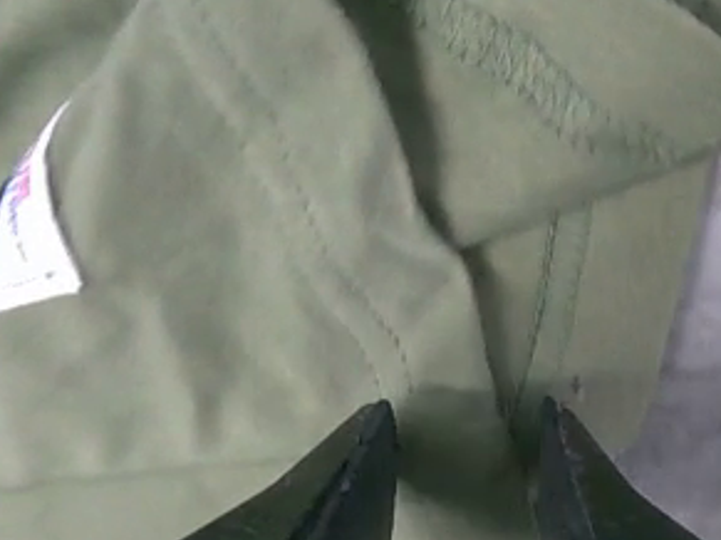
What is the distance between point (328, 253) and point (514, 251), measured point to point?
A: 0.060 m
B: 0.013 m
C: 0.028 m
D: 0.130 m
C
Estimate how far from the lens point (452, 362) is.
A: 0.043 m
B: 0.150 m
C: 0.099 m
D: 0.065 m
B
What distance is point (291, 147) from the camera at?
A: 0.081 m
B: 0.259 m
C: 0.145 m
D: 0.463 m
C
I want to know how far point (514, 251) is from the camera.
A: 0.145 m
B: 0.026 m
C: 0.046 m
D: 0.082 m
A
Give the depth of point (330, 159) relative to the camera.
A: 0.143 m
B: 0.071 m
A
